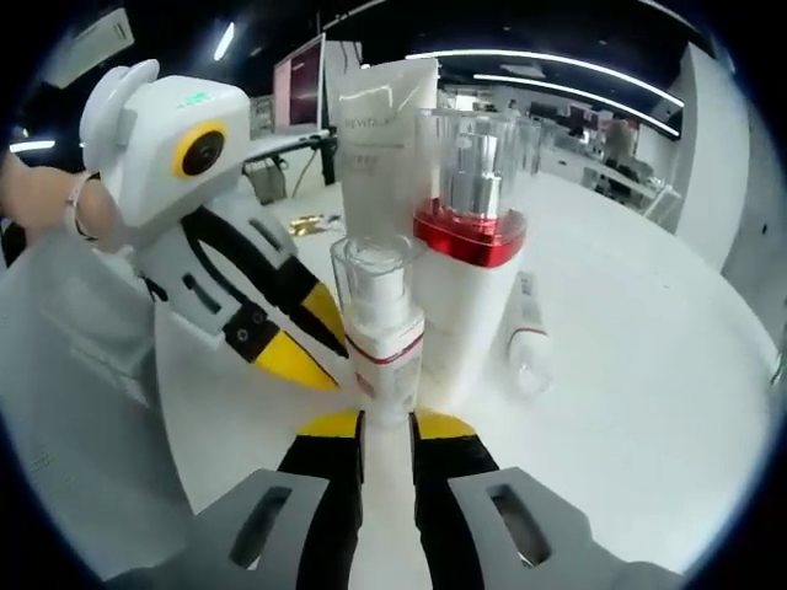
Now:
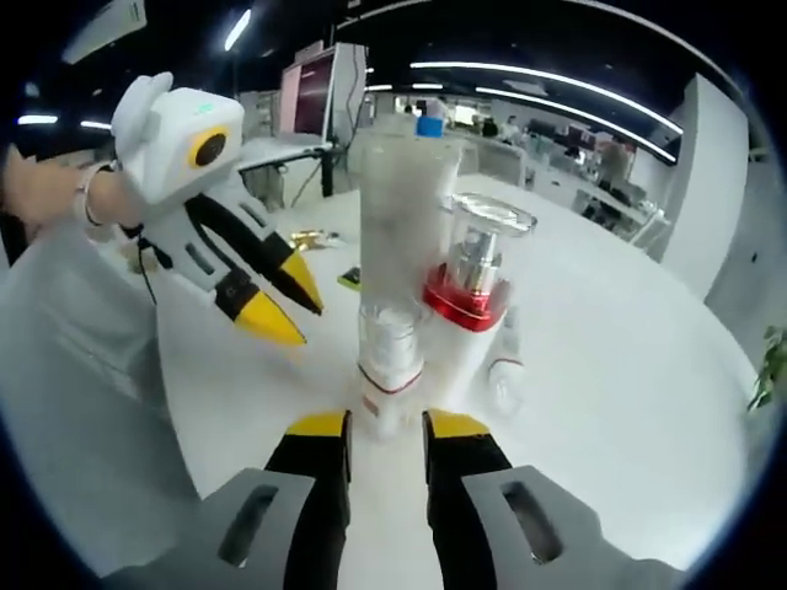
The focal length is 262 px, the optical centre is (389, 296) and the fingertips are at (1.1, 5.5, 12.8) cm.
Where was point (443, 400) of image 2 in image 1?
[455, 377]
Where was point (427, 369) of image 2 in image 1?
[431, 335]
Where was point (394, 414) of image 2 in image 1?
[394, 396]
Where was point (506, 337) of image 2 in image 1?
[525, 305]
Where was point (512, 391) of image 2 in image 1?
[538, 366]
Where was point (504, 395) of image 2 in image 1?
[527, 372]
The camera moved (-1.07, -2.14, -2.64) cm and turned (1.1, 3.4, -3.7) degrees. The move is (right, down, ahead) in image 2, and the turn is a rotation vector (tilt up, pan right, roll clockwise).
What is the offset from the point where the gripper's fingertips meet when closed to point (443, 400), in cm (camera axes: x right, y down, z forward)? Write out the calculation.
In image 1: (455, 377)
Lens distortion: too large to triangulate
Depth by eye ≈ 15.0 cm
Right of the camera ≈ 3.3 cm
Down from the camera ≈ 6.4 cm
Offset = (right, down, depth) − fingertips = (3.3, 6.4, 15.0) − (1.1, 5.5, 12.8) = (2.2, 0.9, 2.2) cm
Would the fingertips close on that exact spot? no
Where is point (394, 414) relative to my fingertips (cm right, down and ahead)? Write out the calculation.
In image 1: (394, 396)
Lens distortion: small
Without the rotation = (394, 396) rotated by (-1.1, -3.4, 3.7) degrees = (372, 402)
Shift in x = 372 − 394 = -22 px
Pixels from centre = 372 − 389 = -17 px
Depth = (focal length × move right − pixels from centre × move ahead) / shift = (262 × (-1.07) − (-17) × (-2.64)) / (-22) = (-280.34 − 44.88) / (-22) = -325.22 / (-22) = 14.8 cm
Right of the camera ≈ 0.3 cm
Down from the camera ≈ 7.2 cm
Offset = (right, down, depth) − fingertips = (0.3, 7.2, 14.8) − (1.1, 5.5, 12.8) = (-0.8, 1.7, 2.0) cm
Would the fingertips close on that exact spot? no
